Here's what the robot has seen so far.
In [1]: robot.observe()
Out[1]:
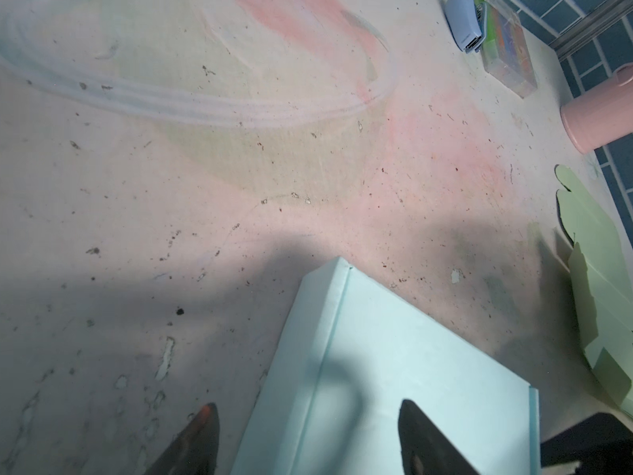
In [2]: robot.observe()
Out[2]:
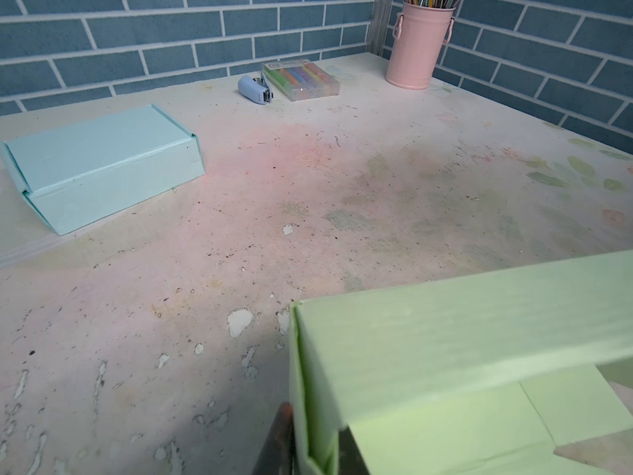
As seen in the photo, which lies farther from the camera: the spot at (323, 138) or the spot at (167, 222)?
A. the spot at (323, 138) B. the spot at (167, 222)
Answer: A
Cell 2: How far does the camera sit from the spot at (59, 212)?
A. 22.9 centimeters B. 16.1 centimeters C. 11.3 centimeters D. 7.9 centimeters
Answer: A
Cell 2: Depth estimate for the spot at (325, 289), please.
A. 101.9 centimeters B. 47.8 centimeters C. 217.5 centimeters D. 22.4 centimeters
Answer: D
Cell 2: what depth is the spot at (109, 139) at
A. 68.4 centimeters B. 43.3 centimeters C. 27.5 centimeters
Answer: C
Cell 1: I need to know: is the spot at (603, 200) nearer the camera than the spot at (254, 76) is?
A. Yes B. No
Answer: B
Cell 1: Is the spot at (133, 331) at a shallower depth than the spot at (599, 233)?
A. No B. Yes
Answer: B
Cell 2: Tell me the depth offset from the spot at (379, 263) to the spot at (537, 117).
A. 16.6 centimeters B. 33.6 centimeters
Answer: B
